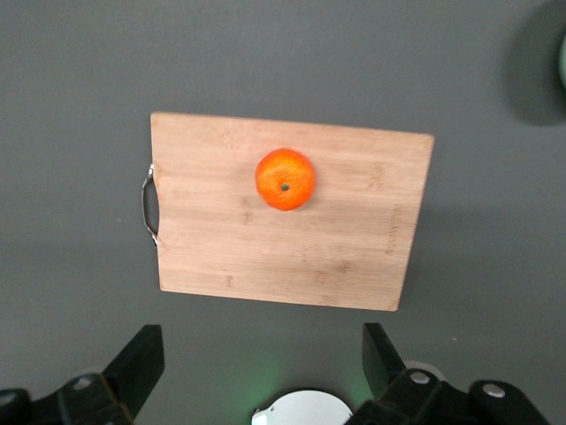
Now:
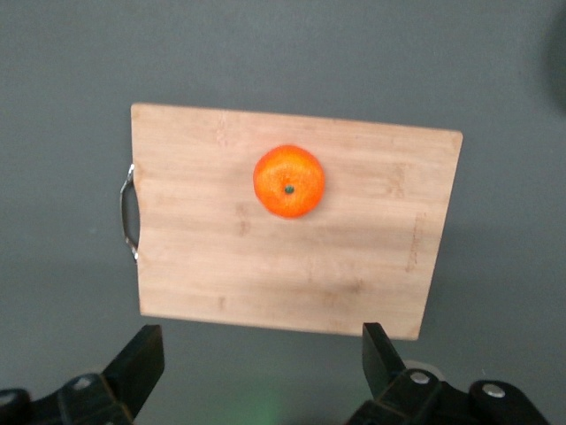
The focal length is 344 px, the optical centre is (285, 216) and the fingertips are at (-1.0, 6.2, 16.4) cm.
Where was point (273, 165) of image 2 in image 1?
[271, 167]
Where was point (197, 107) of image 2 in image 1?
[207, 116]
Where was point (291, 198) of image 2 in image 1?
[287, 194]
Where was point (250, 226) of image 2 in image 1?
[253, 216]
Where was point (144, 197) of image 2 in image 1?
[163, 192]
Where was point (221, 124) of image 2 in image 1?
[227, 130]
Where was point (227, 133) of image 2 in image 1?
[233, 137]
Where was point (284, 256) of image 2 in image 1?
[282, 241]
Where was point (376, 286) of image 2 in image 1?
[360, 266]
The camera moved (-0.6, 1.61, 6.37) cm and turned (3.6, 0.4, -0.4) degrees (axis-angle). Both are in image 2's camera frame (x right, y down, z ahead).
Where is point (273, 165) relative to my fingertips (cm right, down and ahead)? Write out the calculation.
In image 1: (271, 167)
Lens distortion: small
With the camera's turn undone = (271, 167) rotated by (-3.6, -0.4, 0.4) degrees = (269, 189)
Disparity in y = 189 − 165 = 24 px
Pixels from centre = 189 − 216 = -27 px
Depth = (focal length × move down − pixels from centre × move ahead) / disparity = (344 × 1.61 − (-27) × 6.37) / 24 = (553.84 − (-171.99)) / 24 = 725.83 / 24 = 30.2 cm
Right of the camera = (x − centre x) × depth / focal length = (273 − 285) × 30.2 / 344 = -1.1 cm
Down from the camera = (y − centre y) × depth / focal length = (165 − 216) × 30.2 / 344 = -4.5 cm
From the fingertips = (right, down, depth) − fingertips = (-1.1, -4.5, 30.2) − (-1.0, 6.2, 16.4) = (-0.1, -10.7, 13.8) cm
Between the fingers? no
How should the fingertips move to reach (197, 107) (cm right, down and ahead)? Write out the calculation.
In image 1: (207, 116)
Lens distortion: small
With the camera's turn undone = (207, 116) rotated by (-3.6, -0.4, 0.4) degrees = (206, 138)
Disparity in y = 138 − 107 = 31 px
Pixels from centre = 138 − 216 = -78 px
Depth = (focal length × move down − pixels from centre × move ahead) / disparity = (344 × 1.61 − (-78) × 6.37) / 31 = (553.84 − (-496.86)) / 31 = 1050.7 / 31 = 33.9 cm
Right of the camera = (x − centre x) × depth / focal length = (197 − 285) × 33.9 / 344 = -8.7 cm
Down from the camera = (y − centre y) × depth / focal length = (107 − 216) × 33.9 / 344 = -10.7 cm
From the fingertips = (right, down, depth) − fingertips = (-8.7, -10.7, 33.9) − (-1.0, 6.2, 16.4) = (-7.7, -16.9, 17.5) cm
Between the fingers? no
